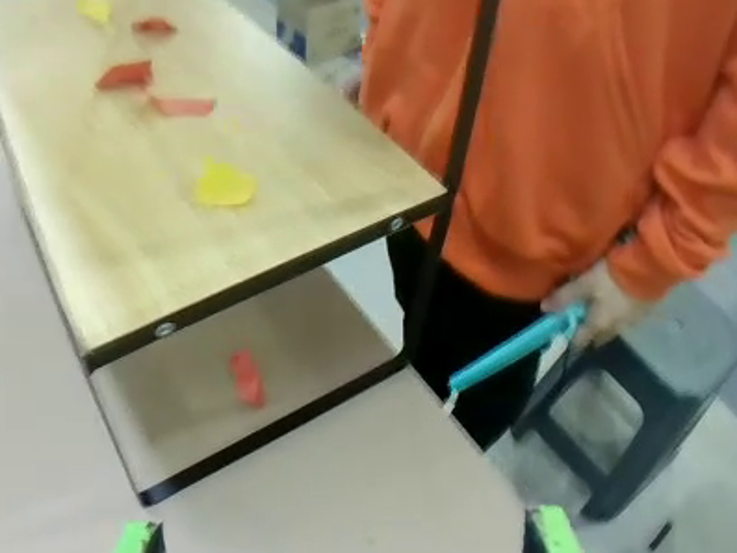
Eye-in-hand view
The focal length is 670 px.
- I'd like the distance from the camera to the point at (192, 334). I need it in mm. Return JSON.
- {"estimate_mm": 469}
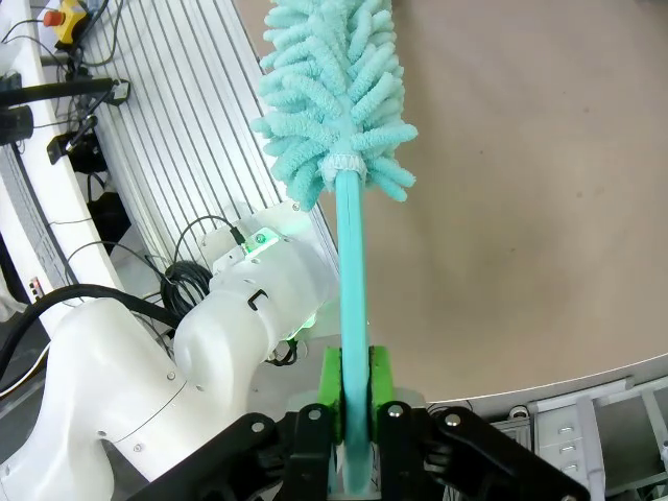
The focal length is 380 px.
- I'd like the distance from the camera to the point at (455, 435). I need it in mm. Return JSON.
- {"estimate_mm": 90}
